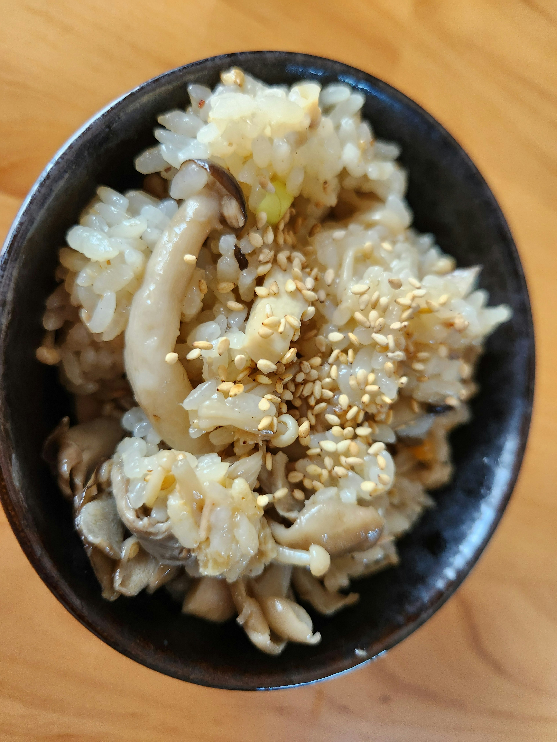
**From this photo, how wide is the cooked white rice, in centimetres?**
8 cm

